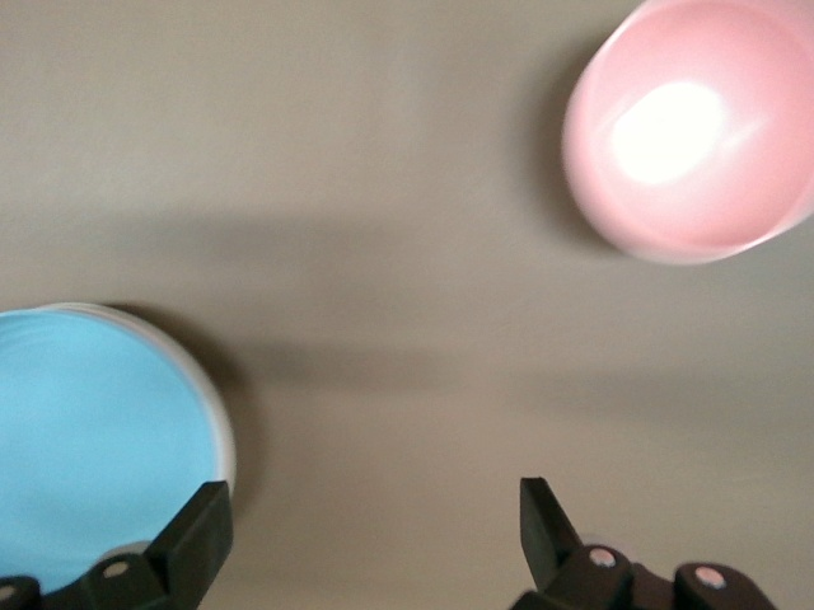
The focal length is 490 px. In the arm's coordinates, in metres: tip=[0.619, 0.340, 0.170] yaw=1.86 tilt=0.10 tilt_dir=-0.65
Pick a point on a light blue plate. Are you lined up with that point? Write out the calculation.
Light blue plate: pixel (108, 444)
Going straight down, the gripper lands at: (412, 351)
Gap right in the picture ≈ -0.203 m
Gap up in the picture ≈ -0.058 m
Picture right, in the arm's axes = (cos(yaw), sin(yaw)) = (cos(1.86), sin(1.86)) = (-0.285, 0.958)
Picture up, in the arm's axes = (-sin(yaw), cos(yaw)) = (-0.958, -0.285)
Move = gap right · picture right + gap up · picture up = -0.203 · (-0.285, 0.958) + (-0.058) · (-0.958, -0.285) = (0.113, -0.178) m
Target = tip + move = (0.619, 0.340) + (0.113, -0.178) = (0.732, 0.162) m
Length of the move = √(0.113² + (-0.178)²) = 0.211 m
Lined up (within 0.02 m)? 0.211 ≥ 0.02, so no
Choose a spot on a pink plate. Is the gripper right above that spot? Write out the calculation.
Pink plate: pixel (688, 136)
Going straight down, the gripper lands at: (412, 351)
Gap right in the picture ≈ 0.164 m
Gap up in the picture ≈ 0.133 m
Picture right, in the arm's axes = (cos(yaw), sin(yaw)) = (cos(1.86), sin(1.86)) = (-0.285, 0.958)
Picture up, in the arm's axes = (-sin(yaw), cos(yaw)) = (-0.958, -0.285)
Move = gap right · picture right + gap up · picture up = 0.164 · (-0.285, 0.958) + 0.133 · (-0.958, -0.285) = (-0.174, 0.119) m
Target = tip + move = (0.619, 0.340) + (-0.174, 0.119) = (0.445, 0.459) m
Length of the move = √((-0.174)² + 0.119²) = 0.211 m
Lined up (within 0.02 m)? 0.211 ≥ 0.02, so no
